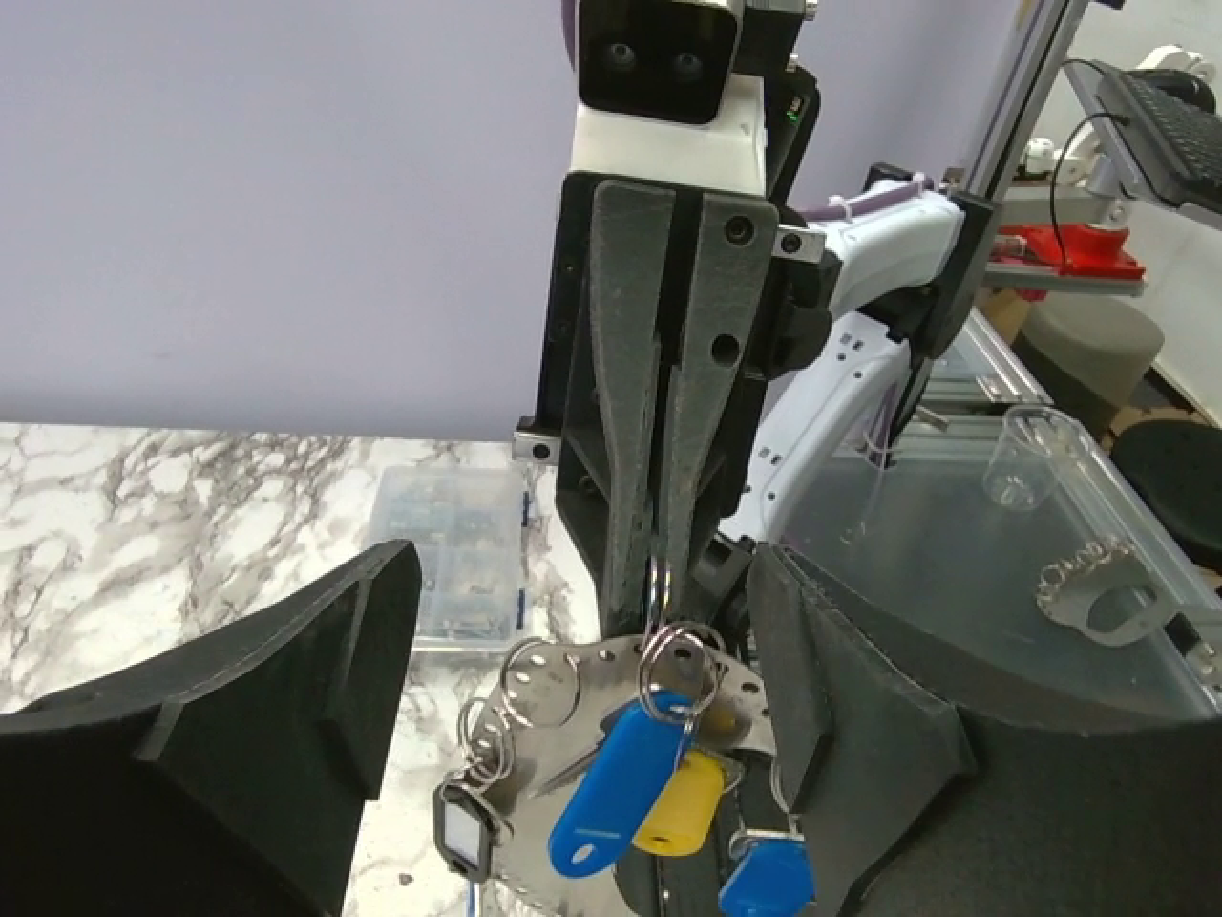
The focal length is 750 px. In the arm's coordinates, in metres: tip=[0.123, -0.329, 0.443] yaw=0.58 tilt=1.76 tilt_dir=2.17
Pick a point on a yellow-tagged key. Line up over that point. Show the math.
Yellow-tagged key: pixel (676, 826)
Going straight down, the gripper lands at: (575, 696)
Offset right in the picture ≈ 0.026 m
Offset up in the picture ≈ -0.018 m
Picture right, in the arm's axes = (cos(yaw), sin(yaw)) = (cos(0.58), sin(0.58)) = (0.836, 0.548)
Picture up, in the arm's axes = (-sin(yaw), cos(yaw)) = (-0.548, 0.836)
Move = offset right * picture right + offset up * picture up = 0.026 * (0.836, 0.548) + (-0.018) * (-0.548, 0.836) = (0.032, -0.001) m
New position = tip + move = (0.123, -0.329) + (0.032, -0.001) = (0.155, -0.330) m
Length of the move = sqrt(0.032^2 + (-0.001)^2) = 0.032 m
Lined up already (within 0.02 m)? 0.032 >= 0.02, so no
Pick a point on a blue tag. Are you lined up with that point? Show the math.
Blue tag: pixel (596, 830)
Going straight down, the gripper lands at: (575, 696)
Offset right in the picture ≈ 0.007 m
Offset up in the picture ≈ -0.025 m
Picture right, in the arm's axes = (cos(yaw), sin(yaw)) = (cos(0.58), sin(0.58)) = (0.836, 0.548)
Picture up, in the arm's axes = (-sin(yaw), cos(yaw)) = (-0.548, 0.836)
Move = offset right * picture right + offset up * picture up = 0.007 * (0.836, 0.548) + (-0.025) * (-0.548, 0.836) = (0.020, -0.017) m
New position = tip + move = (0.123, -0.329) + (0.020, -0.017) = (0.143, -0.346) m
Length of the move = sqrt(0.020^2 + (-0.017)^2) = 0.026 m
Lined up (within 0.02 m)? 0.026 >= 0.02, so no
